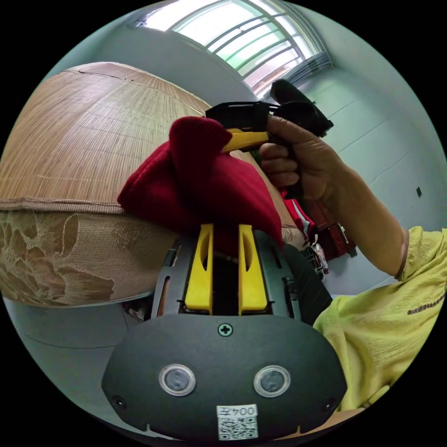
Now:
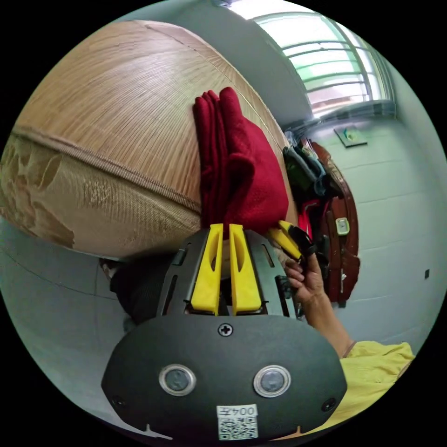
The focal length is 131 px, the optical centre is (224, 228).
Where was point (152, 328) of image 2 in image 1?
on the gripper
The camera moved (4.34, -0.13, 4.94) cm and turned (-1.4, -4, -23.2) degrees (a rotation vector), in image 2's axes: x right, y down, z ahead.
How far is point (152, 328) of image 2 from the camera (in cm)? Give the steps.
In image 1: it moves with the camera, so can't triangulate
Depth: about 4.4 cm
